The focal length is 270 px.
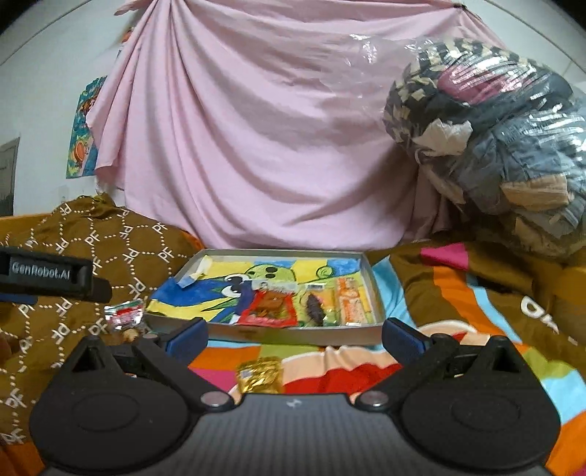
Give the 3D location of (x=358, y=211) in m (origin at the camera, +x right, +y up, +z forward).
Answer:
(0.149, 0.101, 0.626)

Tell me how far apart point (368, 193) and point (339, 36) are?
43.2 cm

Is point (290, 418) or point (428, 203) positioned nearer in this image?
point (290, 418)

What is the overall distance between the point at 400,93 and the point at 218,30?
554mm

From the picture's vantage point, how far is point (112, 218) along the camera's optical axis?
47.8 cm

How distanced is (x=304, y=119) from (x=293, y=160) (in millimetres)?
109

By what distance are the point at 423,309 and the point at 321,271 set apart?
22.4 centimetres

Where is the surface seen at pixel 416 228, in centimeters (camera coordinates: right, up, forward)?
(29.0, 6.2, 60.3)

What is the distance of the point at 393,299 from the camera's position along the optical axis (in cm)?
42.1

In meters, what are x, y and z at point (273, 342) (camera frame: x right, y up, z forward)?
(-0.029, -0.118, 0.349)

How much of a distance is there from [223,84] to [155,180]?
0.996ft

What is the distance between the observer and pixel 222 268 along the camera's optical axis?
558 mm

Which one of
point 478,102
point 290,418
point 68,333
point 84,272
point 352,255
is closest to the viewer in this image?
point 290,418

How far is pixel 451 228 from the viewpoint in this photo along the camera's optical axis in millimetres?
581

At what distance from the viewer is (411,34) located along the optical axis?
1.750 feet

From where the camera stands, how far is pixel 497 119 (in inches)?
11.88

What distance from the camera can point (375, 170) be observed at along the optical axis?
607 millimetres

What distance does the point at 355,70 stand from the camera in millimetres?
547

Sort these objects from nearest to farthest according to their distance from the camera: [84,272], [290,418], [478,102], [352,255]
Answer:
1. [290,418]
2. [84,272]
3. [478,102]
4. [352,255]

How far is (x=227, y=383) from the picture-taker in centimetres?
30.6

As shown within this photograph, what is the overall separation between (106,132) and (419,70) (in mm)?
785

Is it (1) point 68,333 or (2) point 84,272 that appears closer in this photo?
(2) point 84,272

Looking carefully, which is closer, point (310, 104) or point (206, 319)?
point (206, 319)
